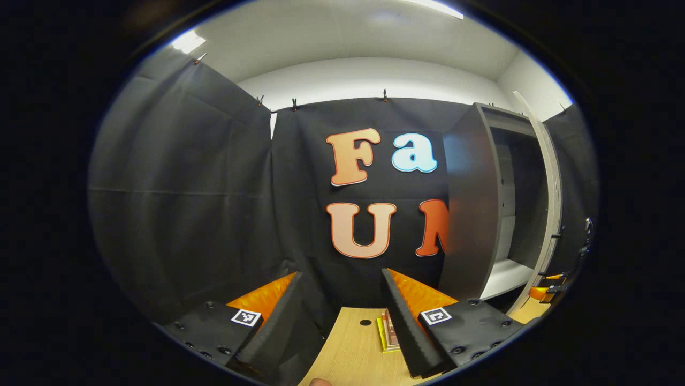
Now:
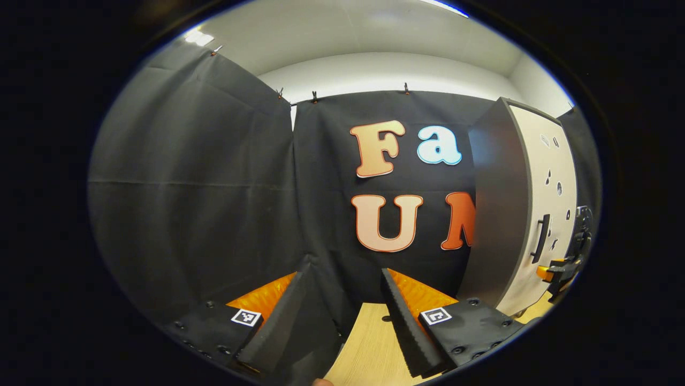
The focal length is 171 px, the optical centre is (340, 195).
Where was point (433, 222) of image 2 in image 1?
[406, 229]
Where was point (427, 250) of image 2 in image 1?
[402, 256]
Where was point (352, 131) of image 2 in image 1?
[328, 139]
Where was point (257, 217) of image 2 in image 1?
[234, 225]
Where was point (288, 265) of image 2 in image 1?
[266, 270]
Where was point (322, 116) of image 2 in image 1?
[300, 124]
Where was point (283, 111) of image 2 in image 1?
[262, 120]
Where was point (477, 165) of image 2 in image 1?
[450, 173]
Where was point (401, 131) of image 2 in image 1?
[377, 139]
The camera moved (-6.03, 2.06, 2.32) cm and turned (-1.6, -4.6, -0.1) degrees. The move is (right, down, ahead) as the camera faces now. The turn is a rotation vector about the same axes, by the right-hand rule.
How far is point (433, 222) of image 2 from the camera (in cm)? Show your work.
Same point in image 1: (406, 229)
Lens distortion: too large to triangulate
Depth by eye ≈ 73.5 cm
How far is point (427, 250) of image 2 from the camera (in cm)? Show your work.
Same point in image 1: (402, 256)
Lens distortion: too large to triangulate
Depth by eye ≈ 73.9 cm
